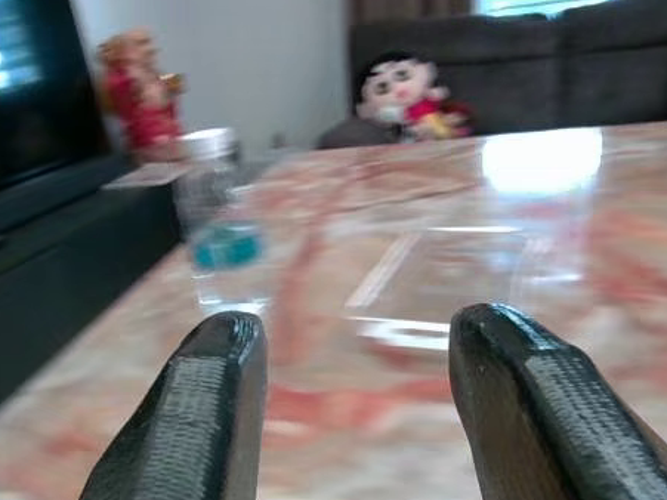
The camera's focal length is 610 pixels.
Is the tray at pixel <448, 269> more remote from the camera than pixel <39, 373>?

Yes

